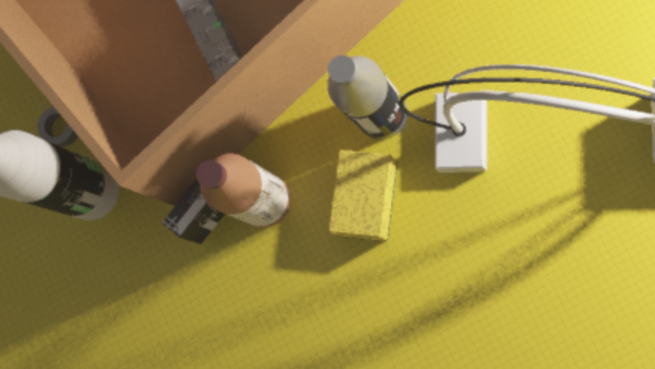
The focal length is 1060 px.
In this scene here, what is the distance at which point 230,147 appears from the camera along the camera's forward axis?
4.387 ft

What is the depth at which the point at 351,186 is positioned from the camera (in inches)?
50.49

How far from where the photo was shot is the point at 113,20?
4.740ft

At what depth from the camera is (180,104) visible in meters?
1.40

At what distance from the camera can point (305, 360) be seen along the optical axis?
130.1 cm

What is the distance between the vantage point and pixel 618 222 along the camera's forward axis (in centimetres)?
123.1

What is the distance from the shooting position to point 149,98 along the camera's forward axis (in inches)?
55.59

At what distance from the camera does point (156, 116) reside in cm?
140.5
